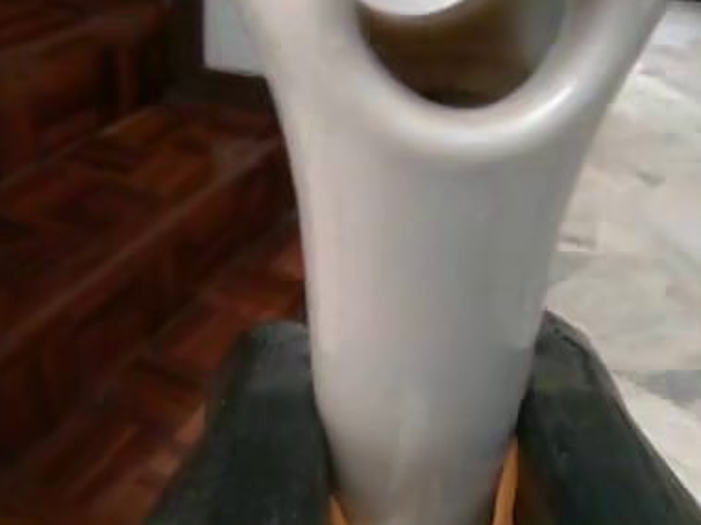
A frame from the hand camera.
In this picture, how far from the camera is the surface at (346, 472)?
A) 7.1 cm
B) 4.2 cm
A) 7.1 cm
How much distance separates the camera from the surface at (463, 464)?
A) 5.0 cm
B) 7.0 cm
B) 7.0 cm
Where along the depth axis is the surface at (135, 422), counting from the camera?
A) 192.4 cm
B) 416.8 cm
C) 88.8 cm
C) 88.8 cm
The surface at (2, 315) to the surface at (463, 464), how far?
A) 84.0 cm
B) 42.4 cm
A) 84.0 cm
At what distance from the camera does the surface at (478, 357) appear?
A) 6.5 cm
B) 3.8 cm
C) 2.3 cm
A) 6.5 cm
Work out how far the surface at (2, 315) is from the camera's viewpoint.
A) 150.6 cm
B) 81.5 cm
B) 81.5 cm
